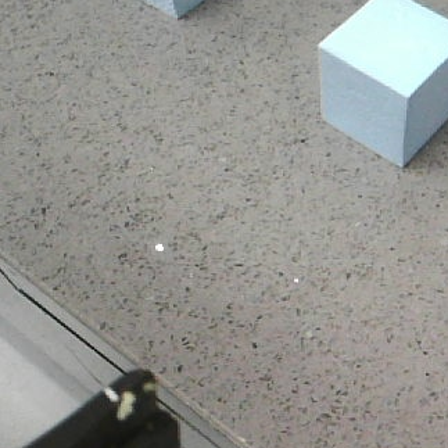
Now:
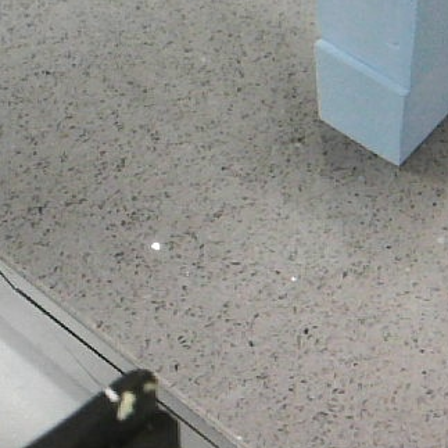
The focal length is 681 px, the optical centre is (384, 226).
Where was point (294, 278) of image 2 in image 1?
[297, 279]
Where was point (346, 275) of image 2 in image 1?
[349, 276]
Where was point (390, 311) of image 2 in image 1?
[393, 313]
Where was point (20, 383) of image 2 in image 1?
[22, 383]
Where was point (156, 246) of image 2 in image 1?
[159, 247]
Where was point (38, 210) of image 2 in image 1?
[41, 211]
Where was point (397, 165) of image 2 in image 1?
[400, 167]
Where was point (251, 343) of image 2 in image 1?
[255, 345]
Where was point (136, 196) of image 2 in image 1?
[139, 197]
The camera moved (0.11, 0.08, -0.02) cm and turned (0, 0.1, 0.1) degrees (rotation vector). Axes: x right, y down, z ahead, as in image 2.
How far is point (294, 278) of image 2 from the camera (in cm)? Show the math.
In image 1: (297, 279)
Lens distortion: small
Without the rotation = (297, 279) rotated by (0, -0.1, -0.1) degrees = (296, 279)
Disparity in x = 296 − 294 = 2 px, too small to triangulate
Estimated depth ≈ 34.6 cm
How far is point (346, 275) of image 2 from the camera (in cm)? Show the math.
In image 1: (349, 276)
Lens distortion: small
Without the rotation = (349, 276) rotated by (0, -0.1, -0.1) degrees = (348, 276)
Disparity in x = 348 − 346 = 2 px, too small to triangulate
Estimated depth ≈ 34.8 cm
